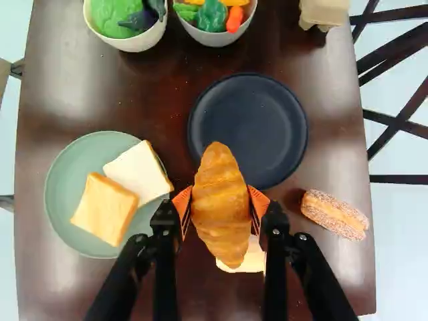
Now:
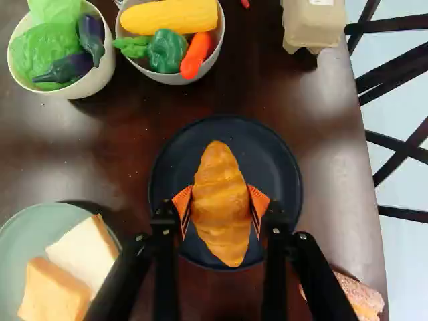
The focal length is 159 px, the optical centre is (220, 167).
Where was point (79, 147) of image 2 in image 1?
[132, 91]
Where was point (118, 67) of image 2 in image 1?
[165, 30]
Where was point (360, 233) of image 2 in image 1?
[351, 175]
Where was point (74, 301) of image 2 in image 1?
[127, 202]
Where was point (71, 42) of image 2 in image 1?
[140, 2]
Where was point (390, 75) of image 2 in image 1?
[386, 56]
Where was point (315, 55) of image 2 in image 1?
[324, 34]
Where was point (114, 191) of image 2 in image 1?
[159, 128]
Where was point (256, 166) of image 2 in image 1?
[272, 116]
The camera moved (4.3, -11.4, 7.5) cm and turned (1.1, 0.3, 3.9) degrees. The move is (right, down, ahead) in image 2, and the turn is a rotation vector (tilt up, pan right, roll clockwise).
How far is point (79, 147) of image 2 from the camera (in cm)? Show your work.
Match in image 1: (132, 91)
Lens distortion: small
With the camera's turn undone = (132, 91) rotated by (-1.1, -0.3, -3.9) degrees = (127, 101)
Disparity in x = 127 - 79 = 48 px
Pixels from centre = 127 - 220 = -93 px
Depth = (focal length × move right - pixels from centre × move ahead) / disparity = (159 × 4.3 - (-93) × 7.5) / 48 = (683.7 - (-697.5)) / 48 = 1381.2 / 48 = 28.8 cm
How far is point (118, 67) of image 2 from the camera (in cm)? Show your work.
Match in image 1: (165, 30)
Lens distortion: small
With the camera's turn undone = (165, 30) rotated by (-1.1, -0.3, -3.9) degrees = (156, 39)
Disparity in x = 156 - 118 = 38 px
Pixels from centre = 156 - 220 = -64 px
Depth = (focal length × move right - pixels from centre × move ahead) / disparity = (159 × 4.3 - (-64) × 7.5) / 38 = (683.7 - (-480)) / 38 = 1163.7 / 38 = 30.6 cm
